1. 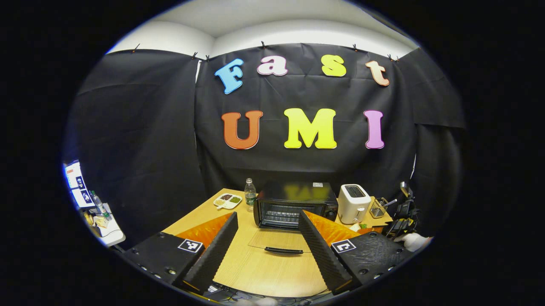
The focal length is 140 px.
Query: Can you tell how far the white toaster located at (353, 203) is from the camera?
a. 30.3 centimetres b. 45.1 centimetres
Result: b
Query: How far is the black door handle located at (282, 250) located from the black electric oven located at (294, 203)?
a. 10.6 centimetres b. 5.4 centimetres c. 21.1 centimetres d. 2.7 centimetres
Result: c
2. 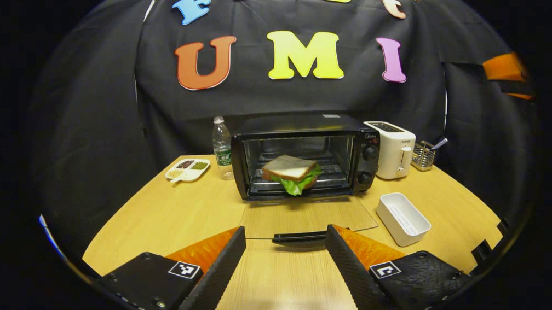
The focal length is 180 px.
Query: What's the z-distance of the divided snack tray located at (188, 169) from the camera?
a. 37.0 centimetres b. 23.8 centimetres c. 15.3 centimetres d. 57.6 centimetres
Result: d
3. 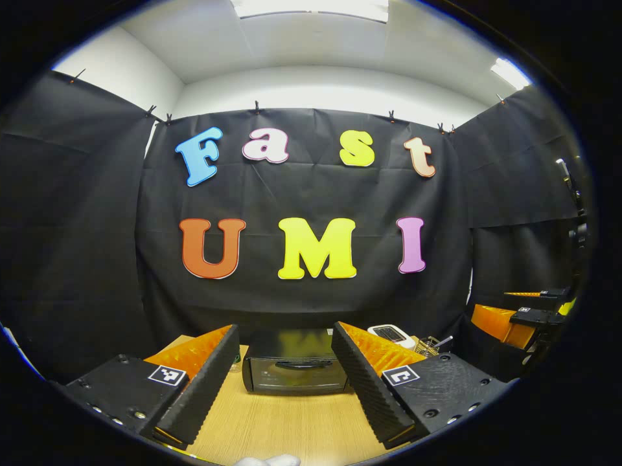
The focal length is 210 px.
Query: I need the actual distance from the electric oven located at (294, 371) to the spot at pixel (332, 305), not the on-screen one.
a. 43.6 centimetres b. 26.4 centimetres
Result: a
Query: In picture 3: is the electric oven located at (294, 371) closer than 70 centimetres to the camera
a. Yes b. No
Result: a
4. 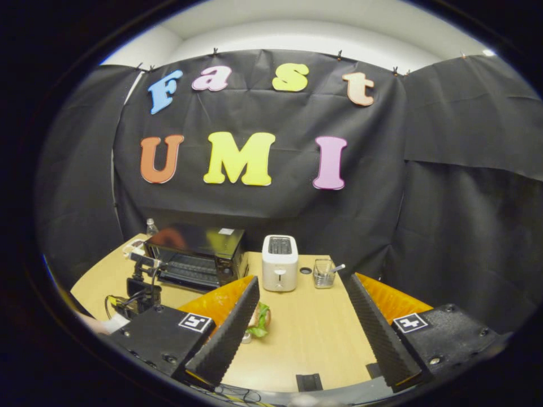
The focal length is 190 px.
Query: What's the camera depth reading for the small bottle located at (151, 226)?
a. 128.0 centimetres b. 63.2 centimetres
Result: b
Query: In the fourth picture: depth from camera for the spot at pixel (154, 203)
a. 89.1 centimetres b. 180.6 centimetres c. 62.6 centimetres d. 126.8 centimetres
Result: a
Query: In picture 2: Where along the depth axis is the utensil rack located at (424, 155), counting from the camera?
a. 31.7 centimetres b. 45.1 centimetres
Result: b
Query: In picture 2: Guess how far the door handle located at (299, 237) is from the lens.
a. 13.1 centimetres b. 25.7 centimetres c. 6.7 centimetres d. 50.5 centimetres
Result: b
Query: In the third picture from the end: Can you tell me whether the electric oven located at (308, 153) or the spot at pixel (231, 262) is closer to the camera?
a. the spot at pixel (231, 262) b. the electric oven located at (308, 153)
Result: a
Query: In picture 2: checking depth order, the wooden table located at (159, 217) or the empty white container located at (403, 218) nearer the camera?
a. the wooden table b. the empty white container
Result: b
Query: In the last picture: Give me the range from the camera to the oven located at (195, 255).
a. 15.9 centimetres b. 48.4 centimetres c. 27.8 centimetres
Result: b
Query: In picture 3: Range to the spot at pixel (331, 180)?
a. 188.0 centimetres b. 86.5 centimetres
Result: b
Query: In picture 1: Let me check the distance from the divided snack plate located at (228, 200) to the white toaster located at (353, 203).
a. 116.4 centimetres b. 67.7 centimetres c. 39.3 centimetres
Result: b
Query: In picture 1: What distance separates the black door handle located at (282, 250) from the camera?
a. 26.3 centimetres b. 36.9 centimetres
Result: b
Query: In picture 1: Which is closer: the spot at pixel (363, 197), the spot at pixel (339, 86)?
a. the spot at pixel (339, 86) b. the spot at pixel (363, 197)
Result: b
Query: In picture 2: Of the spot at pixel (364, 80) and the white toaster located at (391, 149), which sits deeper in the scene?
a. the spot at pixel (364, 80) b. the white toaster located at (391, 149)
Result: a
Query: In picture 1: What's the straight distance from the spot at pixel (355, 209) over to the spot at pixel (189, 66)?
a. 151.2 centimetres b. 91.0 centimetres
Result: a
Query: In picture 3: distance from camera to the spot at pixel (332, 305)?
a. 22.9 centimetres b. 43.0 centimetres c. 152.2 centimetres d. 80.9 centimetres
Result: d
